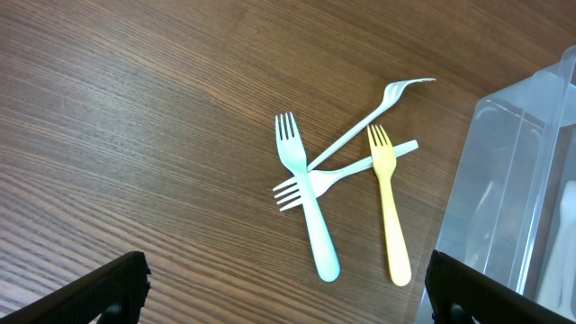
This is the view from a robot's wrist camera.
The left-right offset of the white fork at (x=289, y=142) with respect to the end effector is 0.1 cm to the right.
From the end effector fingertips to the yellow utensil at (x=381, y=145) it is 22.3 cm.
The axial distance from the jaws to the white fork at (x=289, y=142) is 18.1 cm.
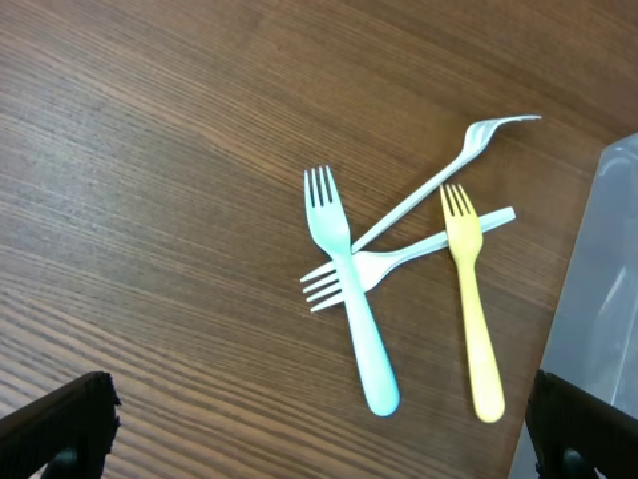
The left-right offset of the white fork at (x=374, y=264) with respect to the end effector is 3.2 cm to the right.
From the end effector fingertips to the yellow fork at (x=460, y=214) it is 22.3 cm.
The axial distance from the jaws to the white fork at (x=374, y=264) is 16.8 cm.
